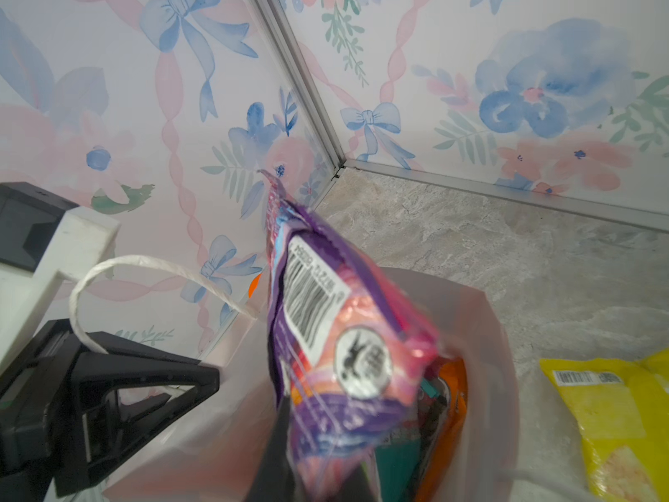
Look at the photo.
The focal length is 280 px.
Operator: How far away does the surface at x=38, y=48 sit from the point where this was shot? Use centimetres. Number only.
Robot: 30.1
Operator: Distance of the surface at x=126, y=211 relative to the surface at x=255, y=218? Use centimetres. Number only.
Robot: 24.2
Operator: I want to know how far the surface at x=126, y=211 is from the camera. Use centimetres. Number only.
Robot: 41.4
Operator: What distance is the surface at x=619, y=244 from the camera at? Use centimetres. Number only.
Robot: 37.9
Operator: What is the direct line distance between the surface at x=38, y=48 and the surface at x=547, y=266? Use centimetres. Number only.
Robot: 67.7
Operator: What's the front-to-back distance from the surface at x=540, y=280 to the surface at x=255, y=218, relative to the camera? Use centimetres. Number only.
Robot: 21.4
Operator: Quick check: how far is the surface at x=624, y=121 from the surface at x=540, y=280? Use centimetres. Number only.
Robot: 18.7
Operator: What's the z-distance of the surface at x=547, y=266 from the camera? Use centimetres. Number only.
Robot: 39.4
